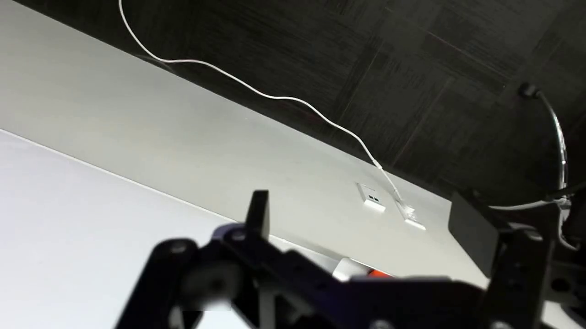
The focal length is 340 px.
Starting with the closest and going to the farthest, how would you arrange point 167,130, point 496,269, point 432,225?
point 496,269 → point 167,130 → point 432,225

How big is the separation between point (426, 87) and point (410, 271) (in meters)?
0.815

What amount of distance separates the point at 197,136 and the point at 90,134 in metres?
0.261

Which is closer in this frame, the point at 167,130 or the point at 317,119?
the point at 167,130

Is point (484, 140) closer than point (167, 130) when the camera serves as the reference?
No

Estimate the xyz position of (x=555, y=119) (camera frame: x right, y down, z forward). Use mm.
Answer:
(1029, -187, 1335)

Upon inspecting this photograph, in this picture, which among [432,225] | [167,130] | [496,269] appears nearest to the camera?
[496,269]

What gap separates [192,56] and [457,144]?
1.126 meters

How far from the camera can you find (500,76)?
1.312 meters

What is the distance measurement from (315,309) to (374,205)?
3.173 ft

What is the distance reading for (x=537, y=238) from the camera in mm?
114

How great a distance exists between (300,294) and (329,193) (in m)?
0.870

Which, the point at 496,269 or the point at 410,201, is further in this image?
the point at 410,201

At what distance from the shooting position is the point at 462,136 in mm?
1409

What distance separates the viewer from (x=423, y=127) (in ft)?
4.562

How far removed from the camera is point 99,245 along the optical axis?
1.561 ft

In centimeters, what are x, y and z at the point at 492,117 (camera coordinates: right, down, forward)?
(80.6, -19.9, 137.8)

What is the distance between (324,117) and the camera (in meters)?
1.347

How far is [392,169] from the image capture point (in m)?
1.463

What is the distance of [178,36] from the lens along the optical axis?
4.002 feet

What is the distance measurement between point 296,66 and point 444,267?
2.781ft

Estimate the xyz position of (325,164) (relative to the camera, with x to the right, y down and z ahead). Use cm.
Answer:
(10.4, -0.5, 115.0)

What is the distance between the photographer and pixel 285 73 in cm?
128.3
